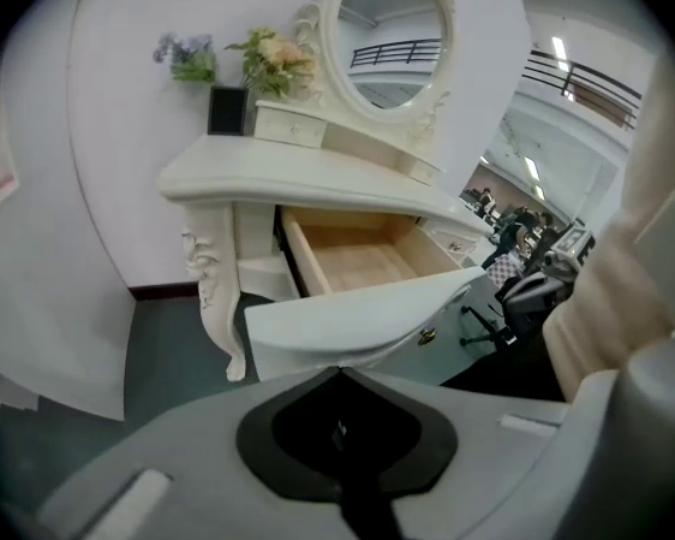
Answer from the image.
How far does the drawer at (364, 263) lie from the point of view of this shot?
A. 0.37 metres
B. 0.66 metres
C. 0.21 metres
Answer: A. 0.37 metres
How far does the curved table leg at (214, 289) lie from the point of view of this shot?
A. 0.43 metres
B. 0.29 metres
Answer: B. 0.29 metres
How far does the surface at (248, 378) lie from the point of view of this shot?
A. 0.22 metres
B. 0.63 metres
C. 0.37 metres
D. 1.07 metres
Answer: B. 0.63 metres
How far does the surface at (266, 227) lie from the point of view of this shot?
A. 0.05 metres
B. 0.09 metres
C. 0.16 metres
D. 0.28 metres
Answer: D. 0.28 metres
